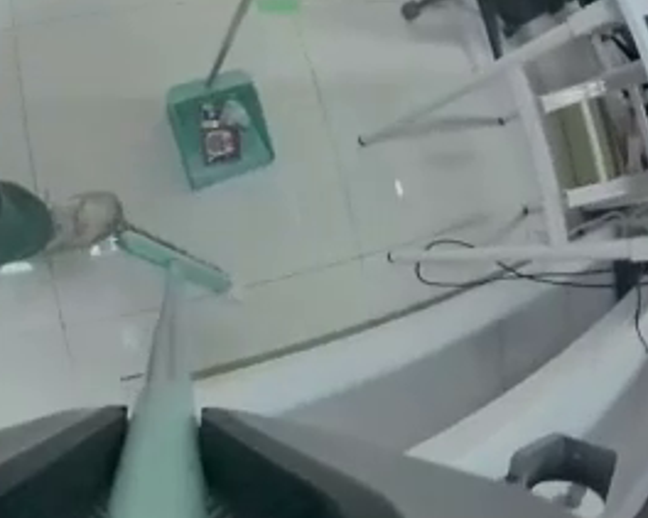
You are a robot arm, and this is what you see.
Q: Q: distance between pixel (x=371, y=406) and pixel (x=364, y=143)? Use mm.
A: Roughly 696 millimetres.
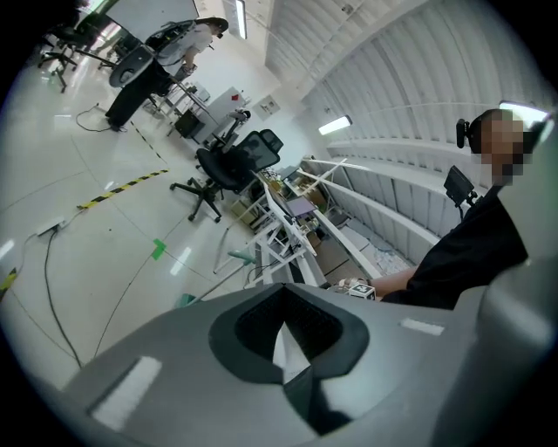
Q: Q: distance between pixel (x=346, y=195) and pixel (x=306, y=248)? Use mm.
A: Roughly 986 millimetres.
